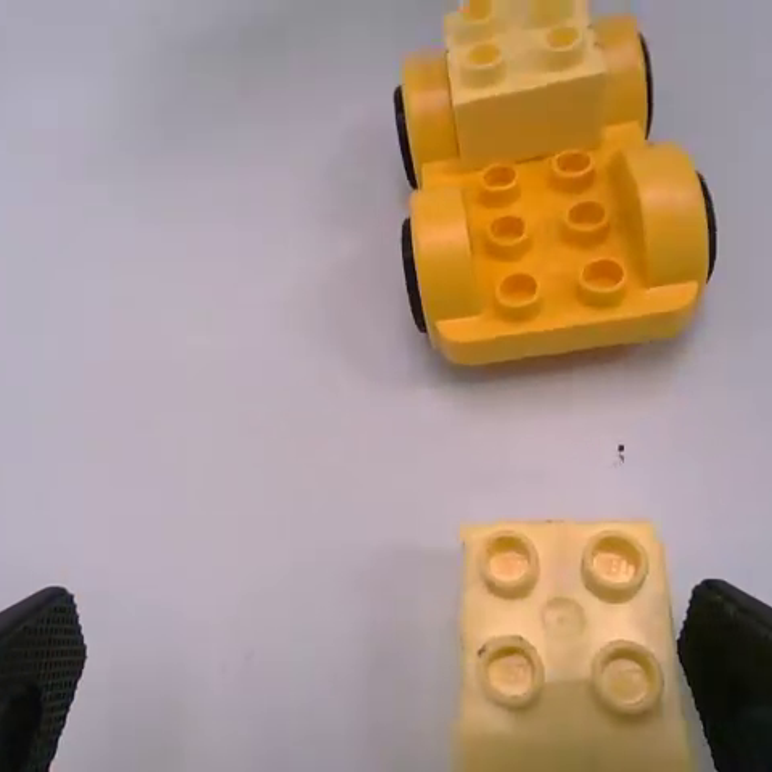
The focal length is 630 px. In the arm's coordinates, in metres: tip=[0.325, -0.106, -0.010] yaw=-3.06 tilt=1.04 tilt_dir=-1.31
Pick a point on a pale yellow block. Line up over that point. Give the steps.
Pale yellow block: pixel (531, 82)
Where the gripper would land: (426, 649)
Error right in the picture ≈ 0.037 m
Error up in the picture ≈ 0.102 m
Picture right, in the arm's axes = (cos(yaw), sin(yaw)) = (cos(-3.06), sin(-3.06)) = (-0.997, -0.082)
Picture up, in the arm's axes = (-sin(yaw), cos(yaw)) = (0.082, -0.997)
Move = error right * picture right + error up * picture up = 0.037 * (-0.997, -0.082) + 0.102 * (0.082, -0.997) = (-0.029, -0.105) m
New position = tip + move = (0.325, -0.106) + (-0.029, -0.105) = (0.296, -0.211) m
Length of the move = sqrt((-0.029)^2 + (-0.105)^2) = 0.109 m
Lined up before moving (within 0.02 m)? 0.109 >= 0.02, so no
